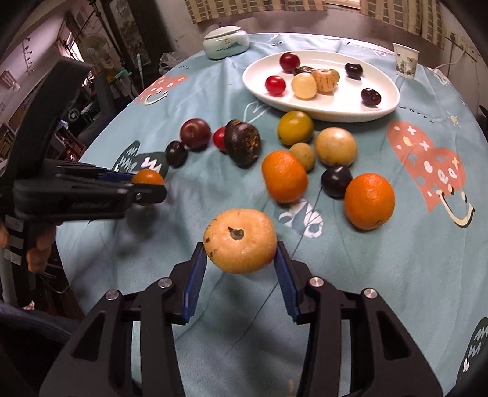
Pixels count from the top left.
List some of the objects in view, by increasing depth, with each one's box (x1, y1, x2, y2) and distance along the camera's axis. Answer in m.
- small brown round fruit: [203, 209, 277, 274]; 0.106 m
- pale yellow round fruit: [314, 127, 357, 166]; 0.155 m
- pale yellow round fruit: [289, 142, 315, 172]; 0.168 m
- small brown round fruit: [224, 120, 261, 168]; 0.178 m
- pale yellow round fruit: [277, 111, 314, 146]; 0.178 m
- red cherry tomato: [213, 126, 226, 152]; 0.203 m
- small brown round fruit: [311, 69, 338, 93]; 0.206 m
- small brown round fruit: [180, 118, 211, 150]; 0.208 m
- white oval plate: [242, 50, 400, 123]; 0.210 m
- pale yellow round fruit: [291, 73, 318, 99]; 0.212 m
- red cherry tomato: [265, 76, 286, 96]; 0.229 m
- red cherry tomato: [279, 52, 300, 73]; 0.260 m

